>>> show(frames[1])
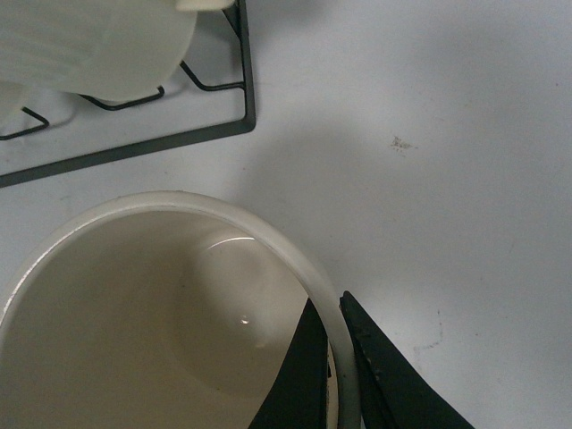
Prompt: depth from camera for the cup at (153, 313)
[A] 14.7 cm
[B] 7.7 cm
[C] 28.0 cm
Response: A

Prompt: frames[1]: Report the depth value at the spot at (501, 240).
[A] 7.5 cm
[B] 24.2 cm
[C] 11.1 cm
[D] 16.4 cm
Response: D

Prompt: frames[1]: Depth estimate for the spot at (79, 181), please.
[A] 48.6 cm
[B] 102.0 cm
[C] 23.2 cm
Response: C

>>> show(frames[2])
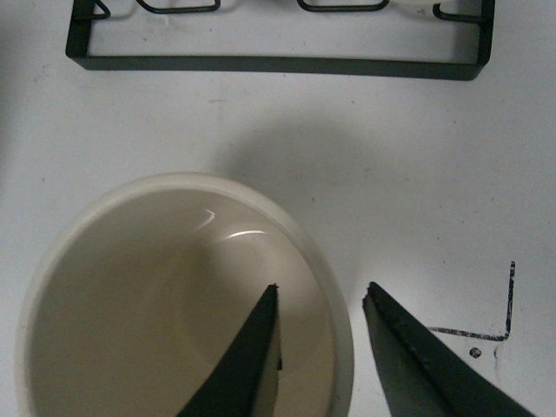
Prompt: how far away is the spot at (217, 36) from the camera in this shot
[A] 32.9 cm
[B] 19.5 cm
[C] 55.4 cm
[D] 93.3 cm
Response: B

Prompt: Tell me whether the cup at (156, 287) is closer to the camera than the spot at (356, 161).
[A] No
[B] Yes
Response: B

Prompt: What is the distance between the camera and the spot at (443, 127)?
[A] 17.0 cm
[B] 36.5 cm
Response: A

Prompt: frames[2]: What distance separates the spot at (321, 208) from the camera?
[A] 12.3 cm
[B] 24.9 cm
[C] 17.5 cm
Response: C

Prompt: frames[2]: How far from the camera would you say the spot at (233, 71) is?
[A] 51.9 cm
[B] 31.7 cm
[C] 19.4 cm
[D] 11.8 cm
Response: C

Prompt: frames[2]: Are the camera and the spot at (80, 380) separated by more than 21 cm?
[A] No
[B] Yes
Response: A

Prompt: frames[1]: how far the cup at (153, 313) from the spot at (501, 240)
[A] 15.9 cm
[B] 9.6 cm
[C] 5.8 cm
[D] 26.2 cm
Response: A

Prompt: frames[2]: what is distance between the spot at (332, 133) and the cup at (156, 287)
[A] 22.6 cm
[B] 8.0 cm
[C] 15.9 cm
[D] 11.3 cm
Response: D

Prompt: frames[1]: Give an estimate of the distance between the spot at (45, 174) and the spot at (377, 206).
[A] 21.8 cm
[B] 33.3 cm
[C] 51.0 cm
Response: A

